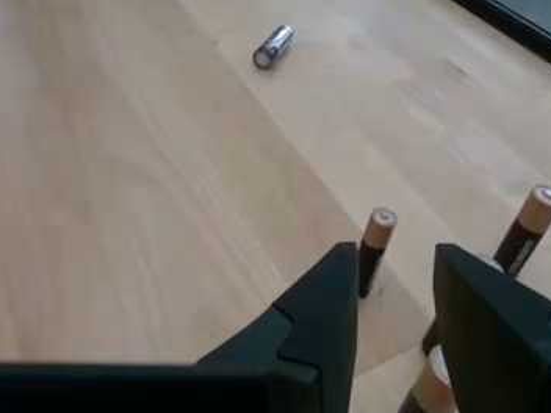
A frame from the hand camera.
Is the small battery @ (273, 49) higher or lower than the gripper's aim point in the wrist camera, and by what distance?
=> 1.5 cm up
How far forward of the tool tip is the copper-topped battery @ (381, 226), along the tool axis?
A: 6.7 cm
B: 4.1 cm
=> A
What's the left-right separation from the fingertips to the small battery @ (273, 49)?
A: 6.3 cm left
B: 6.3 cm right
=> A
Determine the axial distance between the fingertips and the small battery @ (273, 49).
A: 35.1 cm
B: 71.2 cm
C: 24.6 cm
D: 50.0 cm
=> C
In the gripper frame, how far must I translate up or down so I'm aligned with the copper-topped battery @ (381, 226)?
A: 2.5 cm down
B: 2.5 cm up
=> A
